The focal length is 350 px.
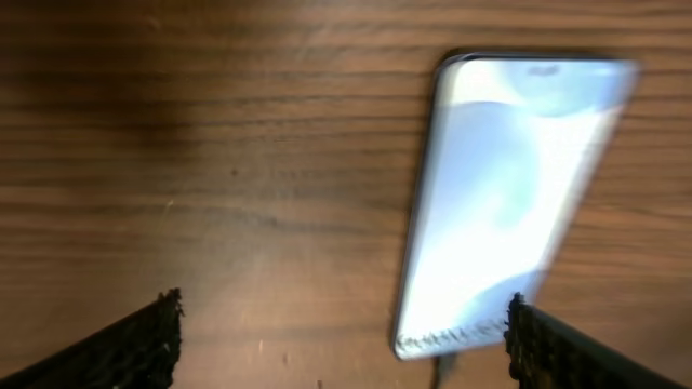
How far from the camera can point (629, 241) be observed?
0.647ft

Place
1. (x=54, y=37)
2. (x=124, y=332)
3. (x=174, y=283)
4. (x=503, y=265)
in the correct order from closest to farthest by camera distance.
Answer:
(x=124, y=332)
(x=54, y=37)
(x=174, y=283)
(x=503, y=265)

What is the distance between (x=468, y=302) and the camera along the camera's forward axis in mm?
180

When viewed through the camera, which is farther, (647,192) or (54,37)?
(647,192)

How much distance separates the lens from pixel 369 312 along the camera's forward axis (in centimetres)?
17.8

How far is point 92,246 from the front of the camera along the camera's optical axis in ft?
0.42

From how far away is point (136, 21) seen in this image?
9.6 cm

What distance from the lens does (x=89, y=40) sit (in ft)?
0.32

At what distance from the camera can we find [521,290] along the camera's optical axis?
18.3 cm

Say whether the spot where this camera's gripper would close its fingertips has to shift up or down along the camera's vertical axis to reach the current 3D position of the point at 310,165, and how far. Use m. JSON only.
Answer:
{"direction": "up", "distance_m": 0.045}

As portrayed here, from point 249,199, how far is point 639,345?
314mm

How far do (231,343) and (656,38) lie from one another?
0.22 meters

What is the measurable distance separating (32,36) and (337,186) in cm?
9.9

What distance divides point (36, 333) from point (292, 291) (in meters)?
0.10

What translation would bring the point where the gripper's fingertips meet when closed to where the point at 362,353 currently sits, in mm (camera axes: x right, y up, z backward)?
(10, -54, -99)

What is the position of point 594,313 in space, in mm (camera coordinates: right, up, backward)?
(162, -78, -228)

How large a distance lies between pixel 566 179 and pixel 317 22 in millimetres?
121

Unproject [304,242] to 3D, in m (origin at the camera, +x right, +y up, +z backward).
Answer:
(-0.018, -0.020, -0.147)

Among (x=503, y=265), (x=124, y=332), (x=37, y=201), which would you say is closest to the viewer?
(x=124, y=332)

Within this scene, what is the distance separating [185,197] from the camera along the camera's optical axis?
0.411ft

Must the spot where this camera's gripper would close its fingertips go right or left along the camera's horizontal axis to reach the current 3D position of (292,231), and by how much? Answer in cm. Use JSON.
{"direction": "left", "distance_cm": 2.1}

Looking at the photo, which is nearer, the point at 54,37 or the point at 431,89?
the point at 54,37

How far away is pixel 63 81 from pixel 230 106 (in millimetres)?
46

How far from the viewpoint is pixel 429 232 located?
15.0cm

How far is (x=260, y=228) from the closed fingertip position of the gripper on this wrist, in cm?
5.8

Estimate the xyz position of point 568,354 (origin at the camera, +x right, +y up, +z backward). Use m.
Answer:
(0.045, -0.032, -0.070)

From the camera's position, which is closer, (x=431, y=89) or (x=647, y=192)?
(x=431, y=89)
